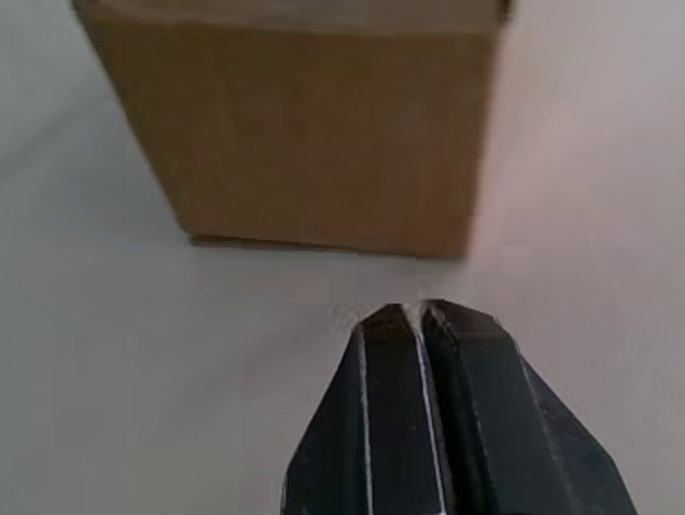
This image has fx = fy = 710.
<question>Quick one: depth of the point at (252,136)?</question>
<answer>13.3 cm, roughly.</answer>
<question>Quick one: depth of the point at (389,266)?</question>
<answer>16.0 cm, roughly.</answer>
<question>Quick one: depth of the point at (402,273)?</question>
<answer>15.8 cm, roughly.</answer>
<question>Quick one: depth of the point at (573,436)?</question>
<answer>6.8 cm, roughly.</answer>
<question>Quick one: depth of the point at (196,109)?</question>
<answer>13.0 cm, roughly.</answer>
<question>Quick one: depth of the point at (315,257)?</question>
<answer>16.4 cm, roughly.</answer>
